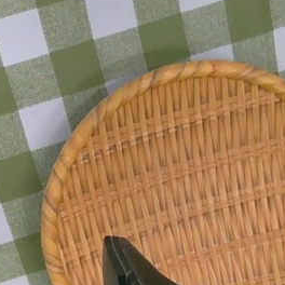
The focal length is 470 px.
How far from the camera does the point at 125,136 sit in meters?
0.255

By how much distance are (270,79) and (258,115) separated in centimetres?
2.1

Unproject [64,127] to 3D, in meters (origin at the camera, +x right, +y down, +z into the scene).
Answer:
(-0.044, -0.008, 0.260)

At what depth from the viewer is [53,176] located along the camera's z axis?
240 millimetres

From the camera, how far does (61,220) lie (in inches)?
9.81

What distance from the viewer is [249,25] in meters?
0.280

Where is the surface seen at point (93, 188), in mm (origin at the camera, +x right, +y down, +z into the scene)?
(-27, 25, 254)

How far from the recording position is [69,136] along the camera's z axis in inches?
10.29

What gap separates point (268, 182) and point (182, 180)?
5.2cm

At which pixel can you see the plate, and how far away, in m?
(201, 194), 0.281 m

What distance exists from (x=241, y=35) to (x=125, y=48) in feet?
0.218

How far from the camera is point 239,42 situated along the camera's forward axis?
28.0 cm

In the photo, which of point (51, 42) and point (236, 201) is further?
point (236, 201)

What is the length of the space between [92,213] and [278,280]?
4.94 inches

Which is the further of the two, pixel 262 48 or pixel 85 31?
pixel 262 48

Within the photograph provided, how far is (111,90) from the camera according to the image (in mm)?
264

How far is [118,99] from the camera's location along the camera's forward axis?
0.242 m

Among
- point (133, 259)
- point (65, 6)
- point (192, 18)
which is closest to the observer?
point (133, 259)
